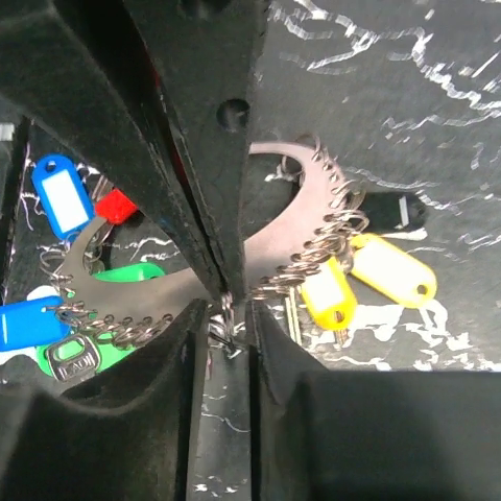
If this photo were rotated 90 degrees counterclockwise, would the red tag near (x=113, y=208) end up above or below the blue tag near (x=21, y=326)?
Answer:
above
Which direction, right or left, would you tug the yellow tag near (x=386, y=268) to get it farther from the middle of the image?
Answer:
right
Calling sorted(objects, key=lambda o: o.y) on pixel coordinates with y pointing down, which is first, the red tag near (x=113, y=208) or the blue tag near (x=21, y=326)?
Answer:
the red tag
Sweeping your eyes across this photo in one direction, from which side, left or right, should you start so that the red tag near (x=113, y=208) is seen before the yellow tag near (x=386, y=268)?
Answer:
left
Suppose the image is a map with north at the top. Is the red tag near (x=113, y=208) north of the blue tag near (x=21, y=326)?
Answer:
yes
